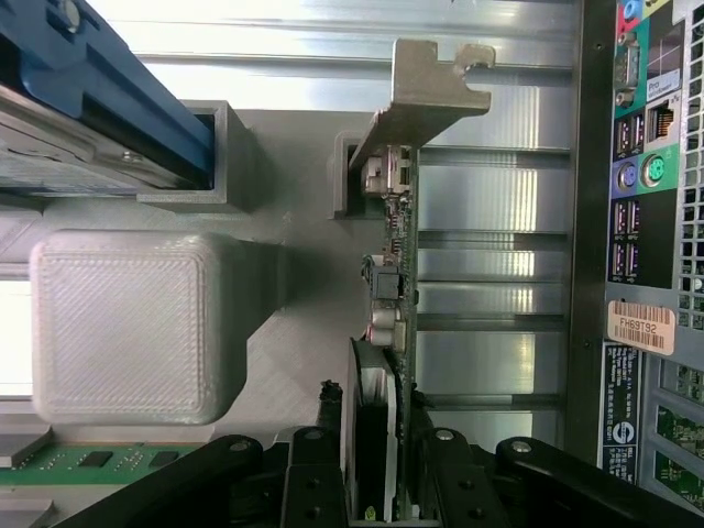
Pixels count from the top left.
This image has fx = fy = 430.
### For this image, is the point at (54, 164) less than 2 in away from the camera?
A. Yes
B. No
B.

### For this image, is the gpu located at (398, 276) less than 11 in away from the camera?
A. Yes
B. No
A.

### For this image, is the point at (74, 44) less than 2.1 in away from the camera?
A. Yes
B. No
B.

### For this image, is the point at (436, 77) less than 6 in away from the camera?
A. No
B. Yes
B.

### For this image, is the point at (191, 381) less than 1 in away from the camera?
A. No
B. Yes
A.

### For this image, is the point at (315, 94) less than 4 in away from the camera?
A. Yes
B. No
B.

